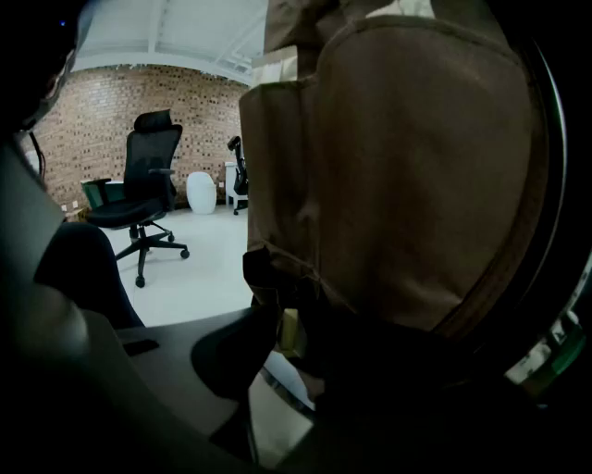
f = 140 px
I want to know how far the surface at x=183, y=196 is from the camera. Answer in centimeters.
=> About 219.6 cm
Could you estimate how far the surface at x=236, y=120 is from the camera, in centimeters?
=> About 226.8 cm
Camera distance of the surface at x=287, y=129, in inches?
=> About 4.4 in
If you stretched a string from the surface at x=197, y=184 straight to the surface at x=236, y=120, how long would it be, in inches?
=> About 62.6 in
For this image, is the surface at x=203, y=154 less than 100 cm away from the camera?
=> No
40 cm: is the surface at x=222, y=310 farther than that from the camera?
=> Yes
